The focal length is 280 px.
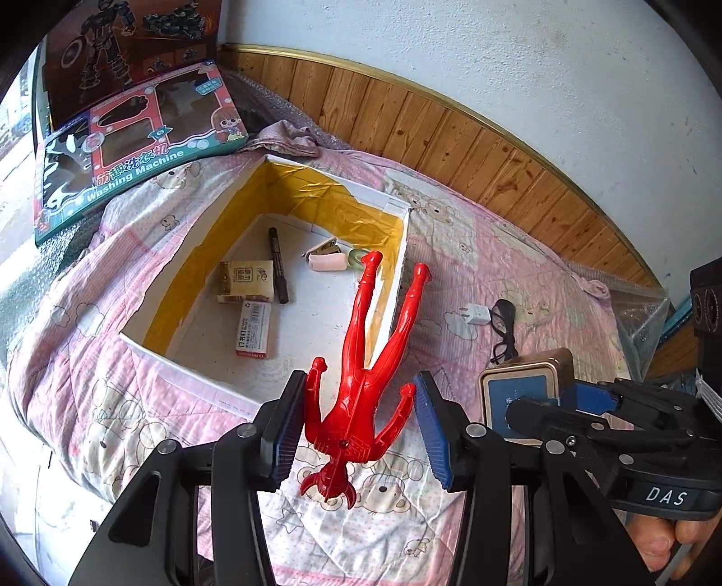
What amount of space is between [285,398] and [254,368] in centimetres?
23.8

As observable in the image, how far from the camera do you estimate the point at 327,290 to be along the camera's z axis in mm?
398

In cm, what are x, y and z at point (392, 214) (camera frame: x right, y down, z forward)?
(4.6, -13.2, 38.5)

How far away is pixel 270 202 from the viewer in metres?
0.407

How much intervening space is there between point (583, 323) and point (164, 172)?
3.426 ft

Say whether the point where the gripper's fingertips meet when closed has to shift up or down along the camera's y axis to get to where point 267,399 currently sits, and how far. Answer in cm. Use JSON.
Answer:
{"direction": "down", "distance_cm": 7.4}

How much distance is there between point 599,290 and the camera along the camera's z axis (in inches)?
25.45

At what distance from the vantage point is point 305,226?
1.426 feet

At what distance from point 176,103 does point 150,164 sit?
175mm

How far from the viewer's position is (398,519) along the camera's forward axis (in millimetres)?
255

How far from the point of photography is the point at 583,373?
48.9 centimetres

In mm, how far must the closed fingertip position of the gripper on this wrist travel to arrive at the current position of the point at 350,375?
19

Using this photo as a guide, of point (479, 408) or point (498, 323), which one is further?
point (498, 323)

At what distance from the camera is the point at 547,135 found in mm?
449

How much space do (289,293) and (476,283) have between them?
1.158 feet

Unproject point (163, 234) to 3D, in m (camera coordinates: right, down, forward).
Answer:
(-0.323, -0.117, 0.359)

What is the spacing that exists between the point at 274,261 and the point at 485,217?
558 millimetres

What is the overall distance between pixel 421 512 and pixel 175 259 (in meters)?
0.399

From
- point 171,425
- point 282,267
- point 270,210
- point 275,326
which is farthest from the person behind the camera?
point 270,210

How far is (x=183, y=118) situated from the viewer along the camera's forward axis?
0.379m

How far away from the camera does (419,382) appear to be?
0.114 meters

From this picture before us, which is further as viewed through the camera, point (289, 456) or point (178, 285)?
point (178, 285)

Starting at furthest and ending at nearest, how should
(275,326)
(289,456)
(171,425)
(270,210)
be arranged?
1. (270,210)
2. (275,326)
3. (171,425)
4. (289,456)

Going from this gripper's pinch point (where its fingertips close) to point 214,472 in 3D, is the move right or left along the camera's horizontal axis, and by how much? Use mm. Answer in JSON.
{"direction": "left", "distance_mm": 39}

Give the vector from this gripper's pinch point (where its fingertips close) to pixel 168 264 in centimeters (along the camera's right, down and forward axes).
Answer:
(-18.6, -7.4, 8.9)

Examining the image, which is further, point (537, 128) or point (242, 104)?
point (242, 104)

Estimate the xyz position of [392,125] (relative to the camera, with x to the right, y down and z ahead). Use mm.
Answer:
(76, -429, 555)
